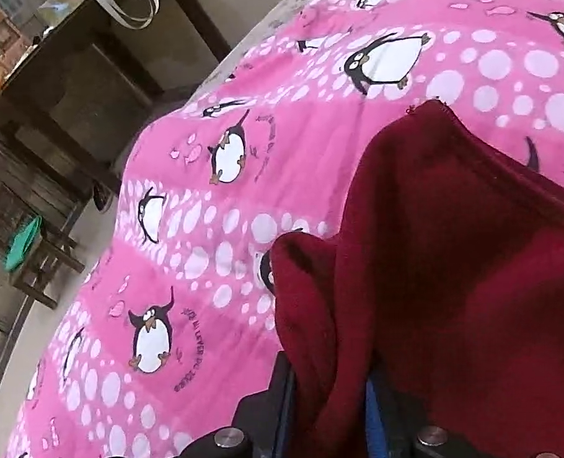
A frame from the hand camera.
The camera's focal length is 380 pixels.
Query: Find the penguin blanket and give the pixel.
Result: 442,74
